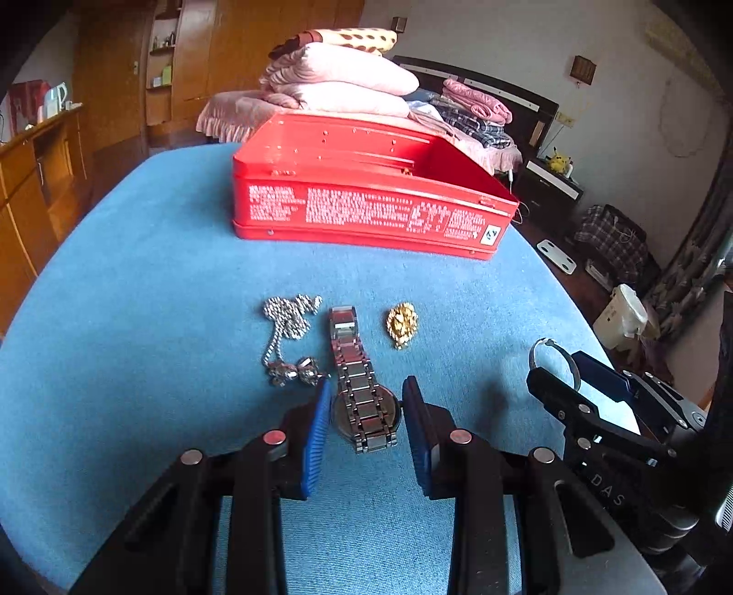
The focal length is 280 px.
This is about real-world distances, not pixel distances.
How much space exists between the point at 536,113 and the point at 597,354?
8.116ft

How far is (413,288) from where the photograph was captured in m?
0.20

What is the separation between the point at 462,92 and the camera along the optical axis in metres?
1.29

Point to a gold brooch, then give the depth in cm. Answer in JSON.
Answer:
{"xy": [402, 324], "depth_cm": 17.2}

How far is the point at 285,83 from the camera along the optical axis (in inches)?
34.73

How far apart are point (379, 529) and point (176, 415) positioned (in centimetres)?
10.9

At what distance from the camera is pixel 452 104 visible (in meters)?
1.38

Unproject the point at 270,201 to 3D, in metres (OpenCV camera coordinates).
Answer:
(-0.070, -0.081, 0.186)

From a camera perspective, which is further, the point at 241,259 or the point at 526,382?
the point at 241,259

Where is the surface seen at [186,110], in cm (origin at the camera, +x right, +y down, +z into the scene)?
(-193.5, -216.0, 195.4)

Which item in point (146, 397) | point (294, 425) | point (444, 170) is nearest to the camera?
point (294, 425)

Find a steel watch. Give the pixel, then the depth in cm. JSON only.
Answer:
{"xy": [360, 389], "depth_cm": 11.6}

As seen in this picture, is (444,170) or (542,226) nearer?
(444,170)

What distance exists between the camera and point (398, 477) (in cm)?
11.4

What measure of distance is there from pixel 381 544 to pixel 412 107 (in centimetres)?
180.9

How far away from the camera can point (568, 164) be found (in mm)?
1440

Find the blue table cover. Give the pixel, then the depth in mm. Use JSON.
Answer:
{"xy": [138, 298], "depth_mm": 146}

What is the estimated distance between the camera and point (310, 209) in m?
0.20

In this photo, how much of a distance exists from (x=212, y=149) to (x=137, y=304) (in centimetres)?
33.3

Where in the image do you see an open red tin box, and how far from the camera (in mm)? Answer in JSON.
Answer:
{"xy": [367, 192], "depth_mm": 192}

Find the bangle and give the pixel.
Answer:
[555,357]

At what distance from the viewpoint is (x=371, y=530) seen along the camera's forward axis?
95 millimetres

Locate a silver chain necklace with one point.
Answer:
(288,314)
